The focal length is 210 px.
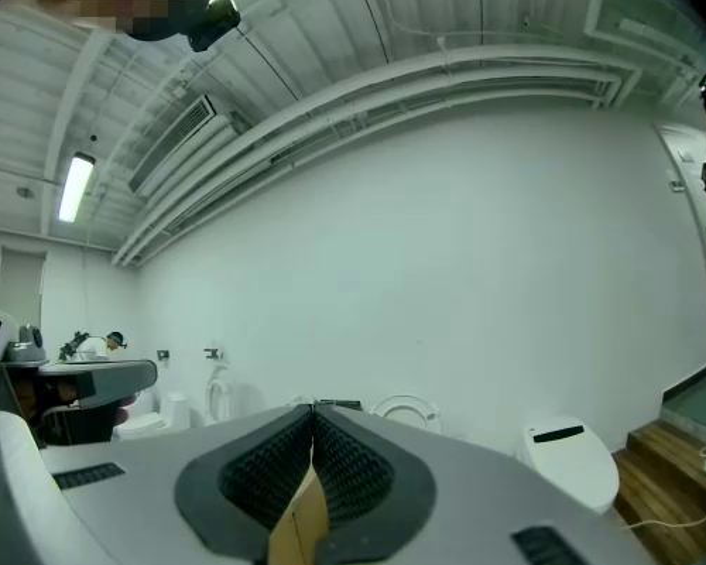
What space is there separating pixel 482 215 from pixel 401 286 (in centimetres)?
64.5

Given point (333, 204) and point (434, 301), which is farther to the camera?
point (333, 204)

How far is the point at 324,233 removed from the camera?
147.8 centimetres

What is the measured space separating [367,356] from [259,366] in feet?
2.818

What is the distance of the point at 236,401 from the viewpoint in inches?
58.03

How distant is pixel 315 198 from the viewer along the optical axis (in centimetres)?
154.9

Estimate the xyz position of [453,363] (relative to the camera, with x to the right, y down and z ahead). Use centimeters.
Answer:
(56.9, 44.0, 111.1)

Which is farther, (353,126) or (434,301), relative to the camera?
(353,126)

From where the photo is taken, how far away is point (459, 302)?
115.9cm

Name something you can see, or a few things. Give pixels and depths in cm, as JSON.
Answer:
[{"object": "raised seat", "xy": [410, 414], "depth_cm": 92.9}]

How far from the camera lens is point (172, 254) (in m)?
2.108

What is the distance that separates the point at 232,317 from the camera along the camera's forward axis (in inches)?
63.80

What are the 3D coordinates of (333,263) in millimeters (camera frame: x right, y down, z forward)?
(-125, -128, 1419)

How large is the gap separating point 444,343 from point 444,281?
1.134ft

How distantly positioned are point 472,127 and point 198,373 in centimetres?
312.5

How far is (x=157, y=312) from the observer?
206.6 centimetres

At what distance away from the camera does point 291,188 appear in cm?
163.8
